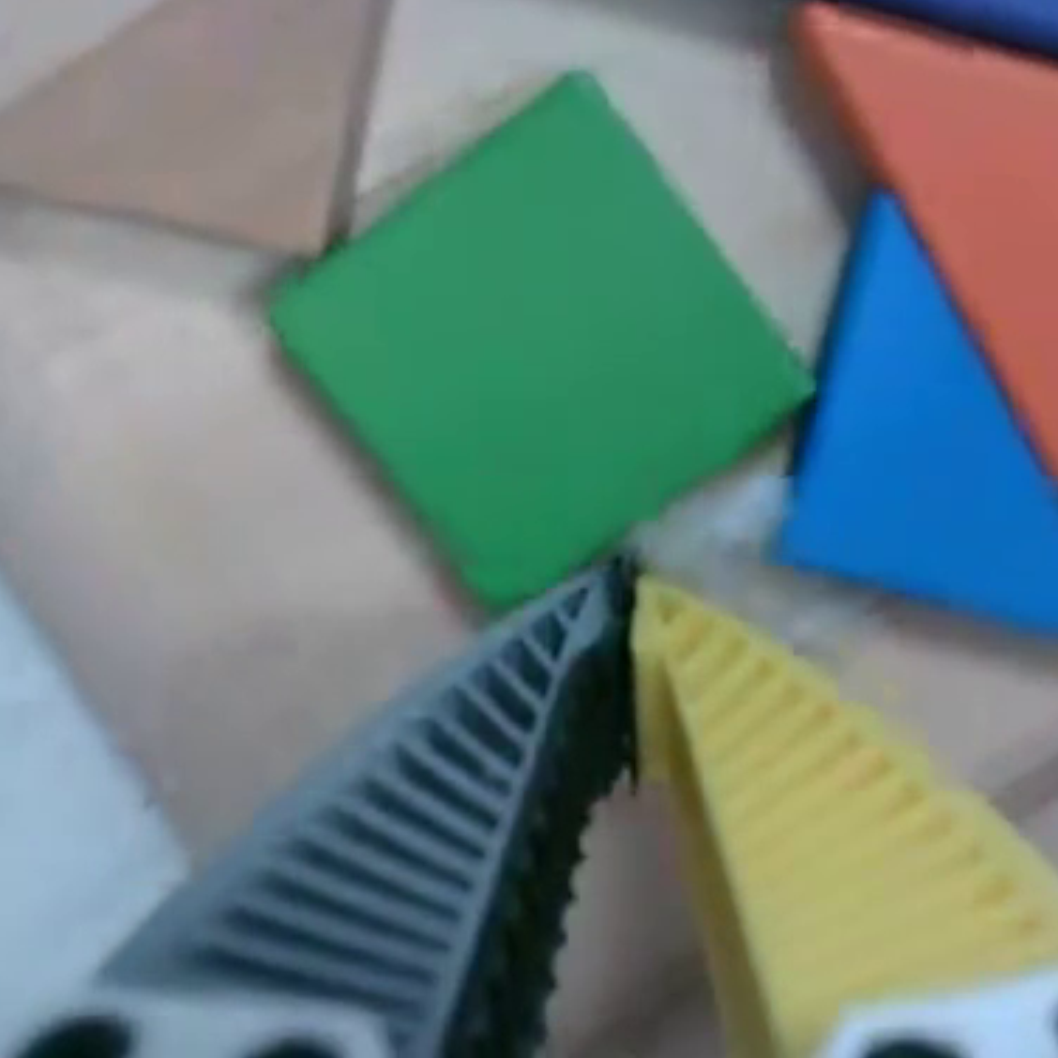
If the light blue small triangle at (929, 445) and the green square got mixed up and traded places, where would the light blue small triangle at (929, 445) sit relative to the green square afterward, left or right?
left
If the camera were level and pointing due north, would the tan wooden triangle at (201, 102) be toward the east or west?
west
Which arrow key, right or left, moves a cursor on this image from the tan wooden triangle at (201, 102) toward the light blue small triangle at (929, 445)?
right
